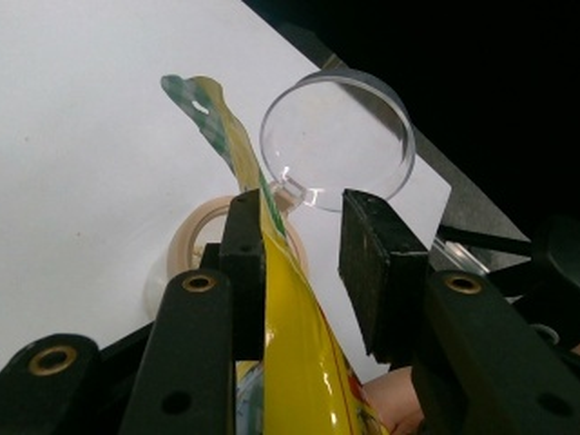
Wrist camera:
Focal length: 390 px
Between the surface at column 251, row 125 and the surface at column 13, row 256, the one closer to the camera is the surface at column 13, row 256.
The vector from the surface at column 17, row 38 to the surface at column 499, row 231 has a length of 1633 millimetres.
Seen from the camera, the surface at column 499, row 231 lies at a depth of 1556 millimetres.
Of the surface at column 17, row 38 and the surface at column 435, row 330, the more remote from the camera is the surface at column 17, row 38.
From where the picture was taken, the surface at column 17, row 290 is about 231 millimetres away.
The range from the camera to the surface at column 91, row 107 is 300 millimetres.
